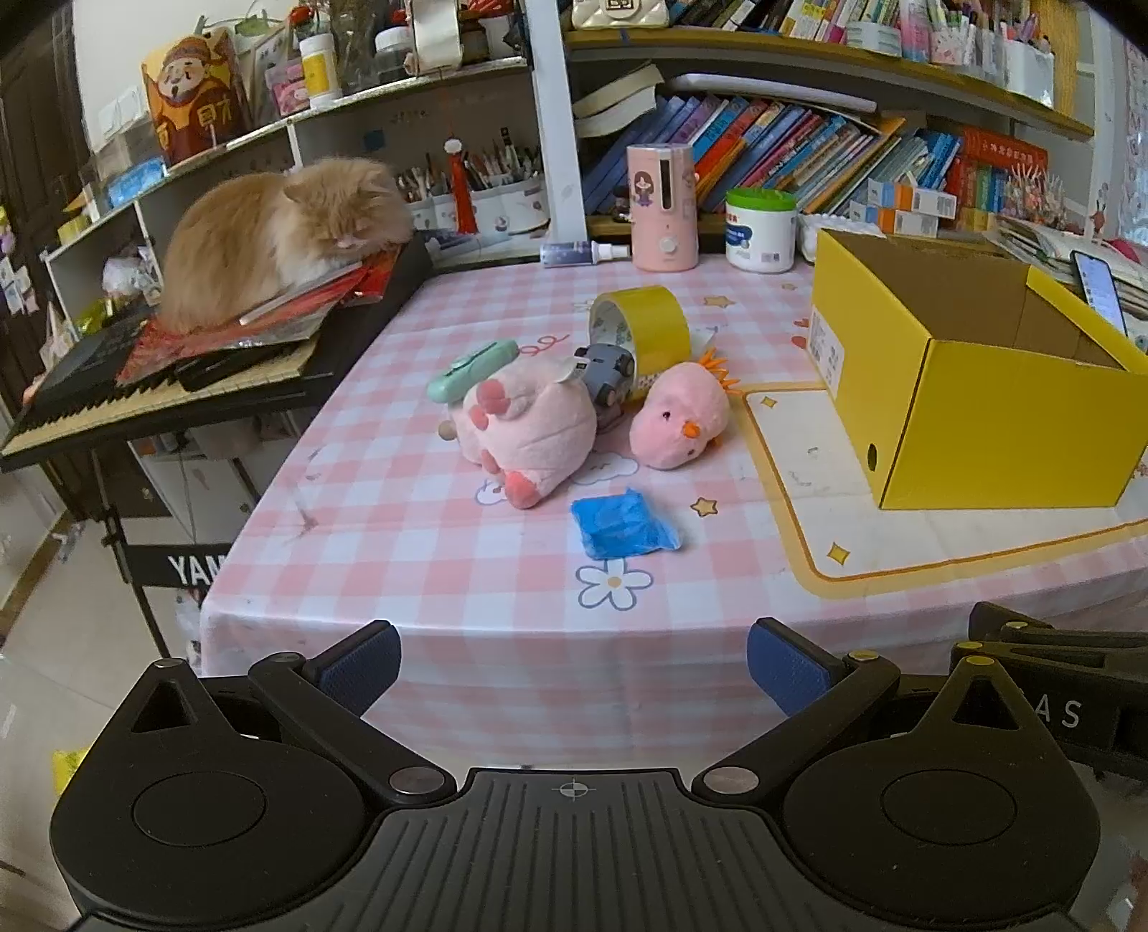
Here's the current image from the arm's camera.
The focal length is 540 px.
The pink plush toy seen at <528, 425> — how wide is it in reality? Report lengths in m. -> I'd estimate 0.081 metres.
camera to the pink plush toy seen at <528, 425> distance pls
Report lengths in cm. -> It's about 30.4 centimetres away.
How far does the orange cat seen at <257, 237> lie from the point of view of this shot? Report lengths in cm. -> That's 54.8 centimetres.
